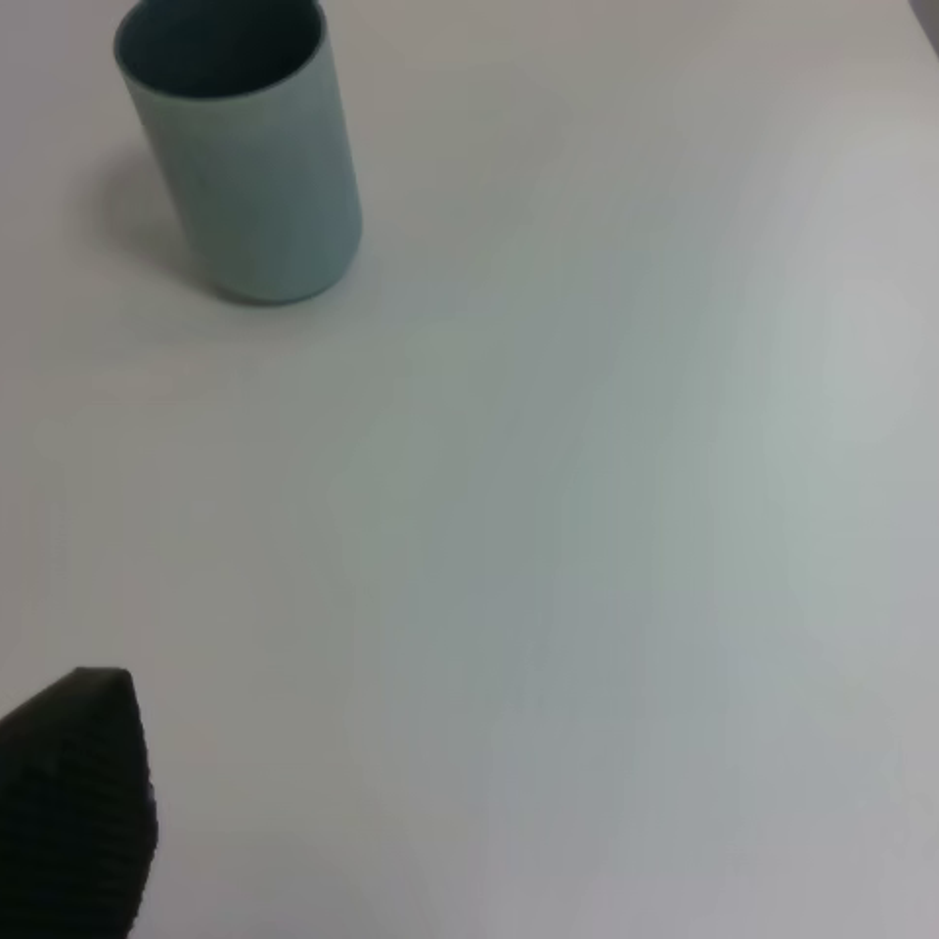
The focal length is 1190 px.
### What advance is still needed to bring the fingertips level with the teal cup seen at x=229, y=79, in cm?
37.5

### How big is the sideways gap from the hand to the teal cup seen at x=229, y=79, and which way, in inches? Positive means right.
-5.0

